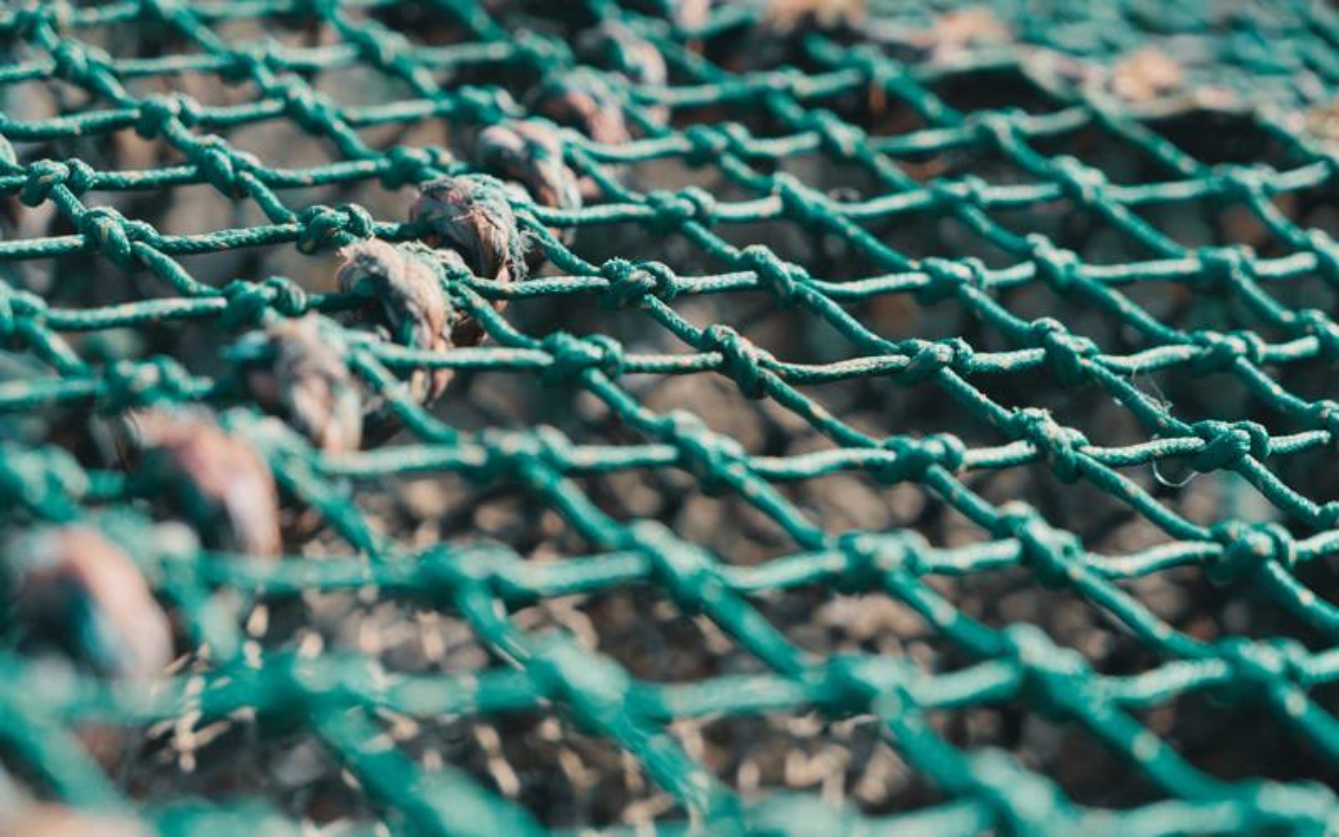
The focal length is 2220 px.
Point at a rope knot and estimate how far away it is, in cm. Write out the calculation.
Pixel: (919, 457)
Opposite edges: (874, 469), (964, 447)
Apparent size = sqrt((964 - 874)^2 + (469 - 447)^2) = 93 px
Actual size: about 1.6 cm
Distance = focal length * actual size / apparent size = 2220 * 1.6 / 93 = 38.2 cm
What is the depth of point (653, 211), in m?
0.443
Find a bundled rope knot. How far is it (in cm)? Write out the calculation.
Pixel: (402, 305)
Opposite edges: (364, 241), (447, 382)
Apparent size = sqrt((447 - 364)^2 + (382 - 241)^2) = 164 px
Actual size: about 2.8 cm
Distance = focal length * actual size / apparent size = 2220 * 2.8 / 164 = 37.9 cm
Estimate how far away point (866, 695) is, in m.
0.326
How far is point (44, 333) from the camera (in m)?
0.361
